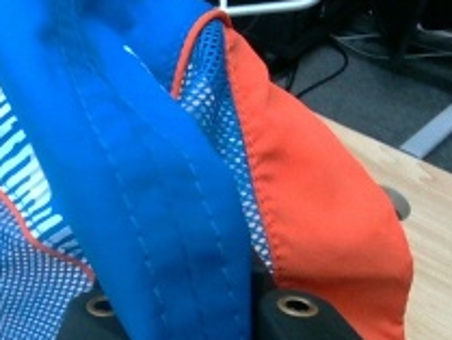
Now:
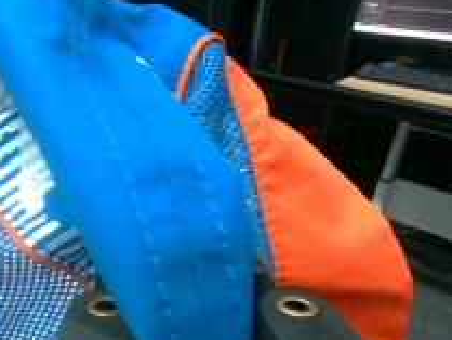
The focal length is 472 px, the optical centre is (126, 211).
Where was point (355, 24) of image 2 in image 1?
out of view
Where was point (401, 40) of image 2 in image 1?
out of view
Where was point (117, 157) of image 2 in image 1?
moved
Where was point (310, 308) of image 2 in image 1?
on the gripper
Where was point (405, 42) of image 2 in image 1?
out of view
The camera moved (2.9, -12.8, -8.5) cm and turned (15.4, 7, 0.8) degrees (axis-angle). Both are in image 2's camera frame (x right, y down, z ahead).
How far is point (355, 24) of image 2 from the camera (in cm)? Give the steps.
Same point in image 1: out of view, so can't triangulate
Depth by eye ≈ 149.9 cm
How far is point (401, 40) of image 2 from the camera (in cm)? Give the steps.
Same point in image 1: out of view, so can't triangulate
Depth by eye ≈ 145.3 cm
